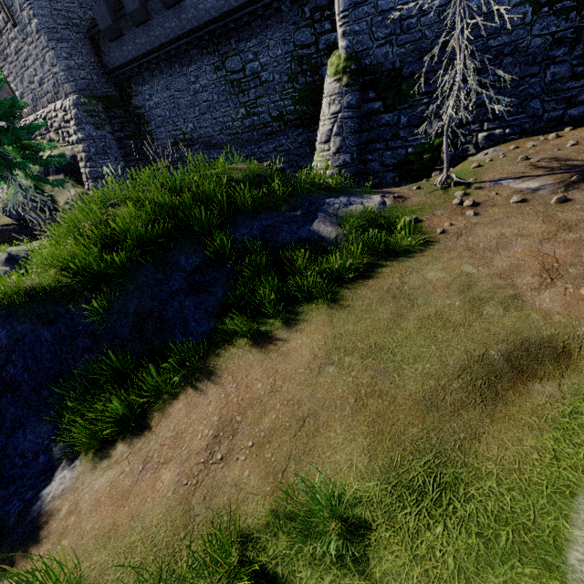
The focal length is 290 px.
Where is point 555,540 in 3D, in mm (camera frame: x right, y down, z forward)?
(2458, 2322, 2727)

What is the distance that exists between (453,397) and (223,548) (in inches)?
146

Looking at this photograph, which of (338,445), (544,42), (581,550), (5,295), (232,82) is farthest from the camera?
(232,82)

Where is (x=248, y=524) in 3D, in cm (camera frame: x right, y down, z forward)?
(-57, 306, 385)

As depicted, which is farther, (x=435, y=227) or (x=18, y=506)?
(x=435, y=227)

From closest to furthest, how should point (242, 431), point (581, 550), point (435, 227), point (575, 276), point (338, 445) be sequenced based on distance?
point (581, 550) → point (338, 445) → point (242, 431) → point (575, 276) → point (435, 227)

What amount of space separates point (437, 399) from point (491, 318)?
197cm

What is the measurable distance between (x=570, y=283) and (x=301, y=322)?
16.5ft

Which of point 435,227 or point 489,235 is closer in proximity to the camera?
point 489,235

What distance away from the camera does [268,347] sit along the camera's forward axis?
621 cm

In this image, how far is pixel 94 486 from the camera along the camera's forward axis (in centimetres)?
494

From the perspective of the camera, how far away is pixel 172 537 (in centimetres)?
395

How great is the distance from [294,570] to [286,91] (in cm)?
2116

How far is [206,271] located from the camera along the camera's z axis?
763 cm

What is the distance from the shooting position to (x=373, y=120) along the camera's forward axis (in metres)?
13.1

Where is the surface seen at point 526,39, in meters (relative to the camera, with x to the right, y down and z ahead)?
(8.59, -9.26, 10.72)

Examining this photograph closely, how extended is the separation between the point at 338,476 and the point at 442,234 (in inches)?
257

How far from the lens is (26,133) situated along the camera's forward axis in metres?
15.0

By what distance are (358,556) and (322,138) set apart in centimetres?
1483

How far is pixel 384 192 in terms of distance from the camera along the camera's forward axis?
10383 millimetres

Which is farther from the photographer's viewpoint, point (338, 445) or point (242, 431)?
point (242, 431)

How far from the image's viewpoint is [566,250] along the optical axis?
5961 mm

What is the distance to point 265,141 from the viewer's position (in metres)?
20.0
